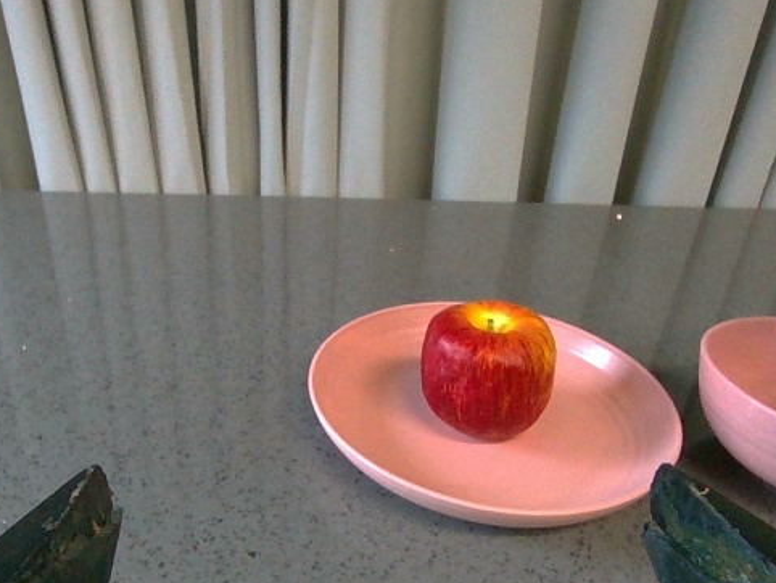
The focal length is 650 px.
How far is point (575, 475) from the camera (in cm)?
32.3
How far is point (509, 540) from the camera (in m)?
0.292
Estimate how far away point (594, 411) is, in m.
0.363
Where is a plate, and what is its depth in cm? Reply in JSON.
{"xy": [590, 458], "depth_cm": 33.2}
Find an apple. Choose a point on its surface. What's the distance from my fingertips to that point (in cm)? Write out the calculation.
Where the fingertips would meet: pixel (368, 474), depth ≈ 10.2 cm
Apple: pixel (490, 350), depth ≈ 31.1 cm
Ahead = object depth − fingertip depth = 31.1 − 10.2 = 20.9 cm
Right of the fingertips ≈ 7.7 cm
Down from the fingertips ≈ -1.6 cm
Straight-line distance = √(ahead² + right² + down²) = √(20.9² + 7.7² + (-1.6)²) = 22.3 cm
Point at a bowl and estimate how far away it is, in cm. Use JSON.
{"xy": [760, 363], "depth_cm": 36.7}
